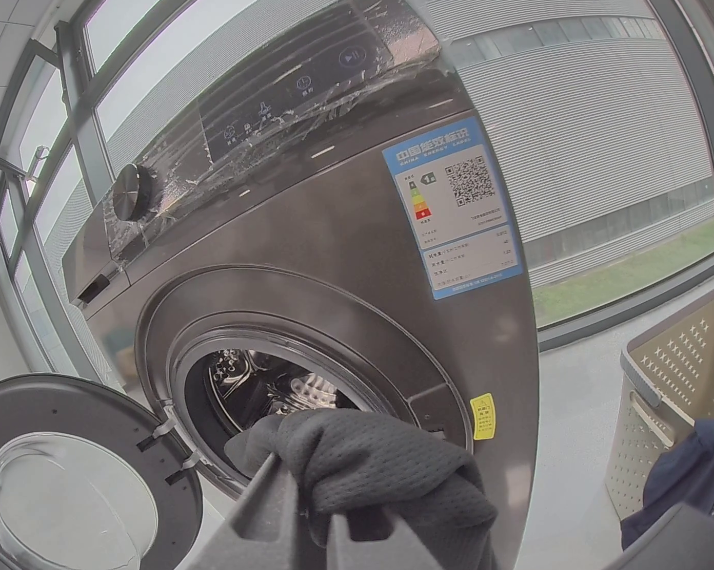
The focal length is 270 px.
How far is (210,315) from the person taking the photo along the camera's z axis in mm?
249

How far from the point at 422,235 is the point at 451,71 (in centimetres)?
11.2

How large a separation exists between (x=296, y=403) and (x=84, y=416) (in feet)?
1.604

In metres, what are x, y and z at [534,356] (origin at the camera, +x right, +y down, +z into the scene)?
(0.145, 0.055, 0.195)

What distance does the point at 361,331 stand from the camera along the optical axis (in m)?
0.220

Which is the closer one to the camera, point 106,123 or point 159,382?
point 159,382

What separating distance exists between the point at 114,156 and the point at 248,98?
163.0cm

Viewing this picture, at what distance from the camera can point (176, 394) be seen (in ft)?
0.992

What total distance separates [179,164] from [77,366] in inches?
108.22

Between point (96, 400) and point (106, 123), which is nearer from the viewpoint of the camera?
point (96, 400)

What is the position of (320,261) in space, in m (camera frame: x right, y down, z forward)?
(-0.028, -0.018, 0.203)

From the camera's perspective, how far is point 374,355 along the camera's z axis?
227 mm

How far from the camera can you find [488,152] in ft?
0.530

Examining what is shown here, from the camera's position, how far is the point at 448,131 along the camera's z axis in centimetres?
16.1

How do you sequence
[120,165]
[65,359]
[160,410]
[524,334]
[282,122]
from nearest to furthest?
1. [282,122]
2. [524,334]
3. [160,410]
4. [120,165]
5. [65,359]

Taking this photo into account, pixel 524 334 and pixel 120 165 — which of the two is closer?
pixel 524 334

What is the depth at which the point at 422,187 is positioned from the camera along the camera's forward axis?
0.174 metres

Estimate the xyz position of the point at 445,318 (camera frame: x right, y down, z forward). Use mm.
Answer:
(67, 25, 199)

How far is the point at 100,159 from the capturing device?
99.4 centimetres

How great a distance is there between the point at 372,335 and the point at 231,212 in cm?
15.6

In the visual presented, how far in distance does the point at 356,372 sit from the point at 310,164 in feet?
0.586

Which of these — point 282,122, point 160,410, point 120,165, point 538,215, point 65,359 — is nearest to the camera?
point 282,122

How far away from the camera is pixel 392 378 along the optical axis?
231mm
